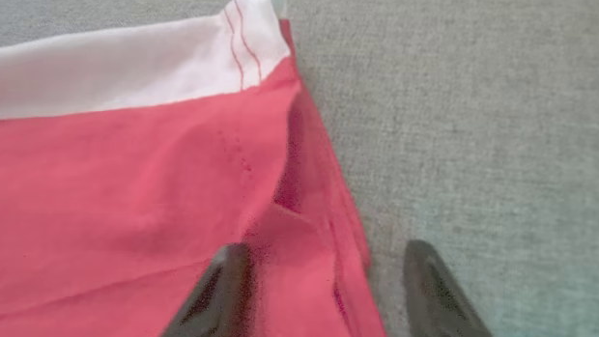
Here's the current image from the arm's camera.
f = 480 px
The camera sees the spot at (474, 256) at a depth of ten centimetres.
The spot at (258, 327) has a depth from the camera of nine centimetres.
The distance from the camera to the spot at (385, 312) is nine centimetres.
The distance between the lens and the spot at (60, 229) is eleven centimetres.
The z-distance from the camera to the spot at (502, 285) is nine centimetres.
